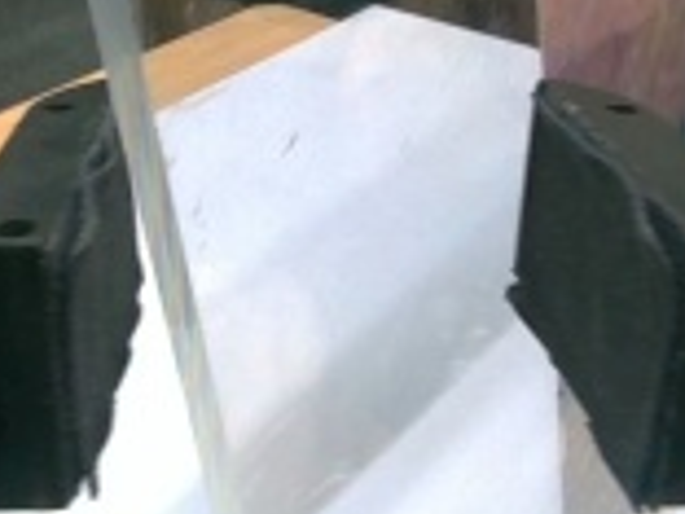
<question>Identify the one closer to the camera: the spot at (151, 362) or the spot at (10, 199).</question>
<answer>the spot at (10, 199)</answer>
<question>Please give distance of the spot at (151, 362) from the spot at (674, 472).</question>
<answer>28.9 cm</answer>
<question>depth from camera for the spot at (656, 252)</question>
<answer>8.5 cm</answer>
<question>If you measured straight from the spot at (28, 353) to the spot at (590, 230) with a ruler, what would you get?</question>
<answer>5.6 cm</answer>
